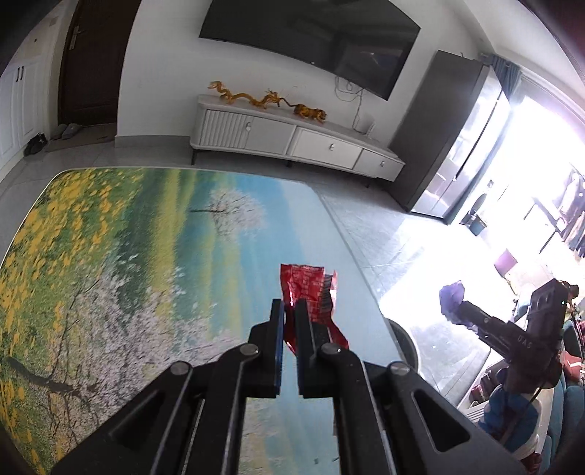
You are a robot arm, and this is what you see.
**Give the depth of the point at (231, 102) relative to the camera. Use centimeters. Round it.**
113 cm.

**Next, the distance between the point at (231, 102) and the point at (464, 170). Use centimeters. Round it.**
Looks like 225 cm.

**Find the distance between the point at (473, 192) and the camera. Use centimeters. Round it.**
The point at (473, 192) sits about 198 cm away.

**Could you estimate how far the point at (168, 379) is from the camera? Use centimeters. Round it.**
Maybe 6 cm.

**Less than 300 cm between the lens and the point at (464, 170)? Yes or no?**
Yes

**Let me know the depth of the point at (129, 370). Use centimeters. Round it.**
Its depth is about 14 cm.

